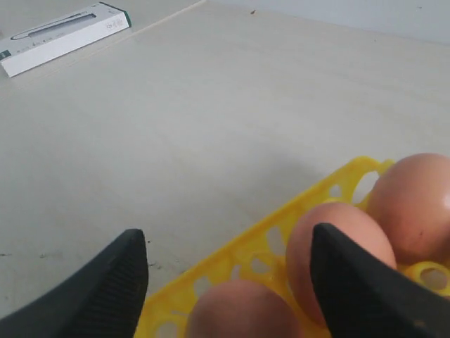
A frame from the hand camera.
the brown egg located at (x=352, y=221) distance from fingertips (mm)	51
